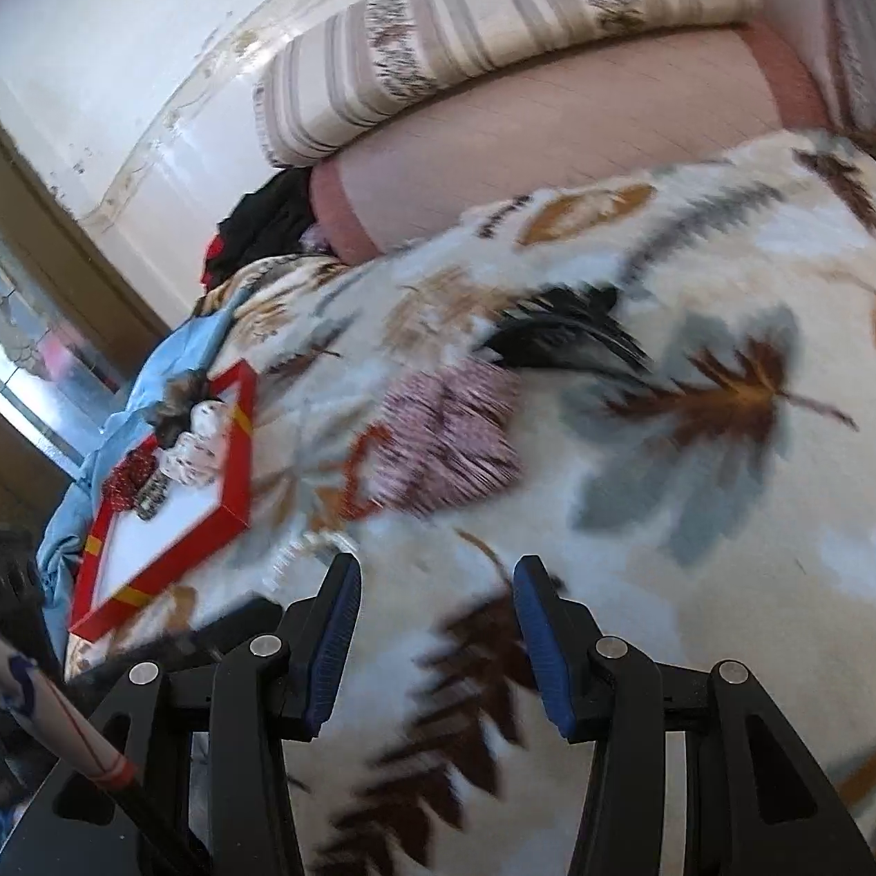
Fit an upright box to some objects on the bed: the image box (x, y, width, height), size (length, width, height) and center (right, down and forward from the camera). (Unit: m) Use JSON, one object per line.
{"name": "pink scrunchie", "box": [372, 359, 148, 156], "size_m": [0.078, 0.074, 0.025], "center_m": [0.005, -0.001, 0.220]}

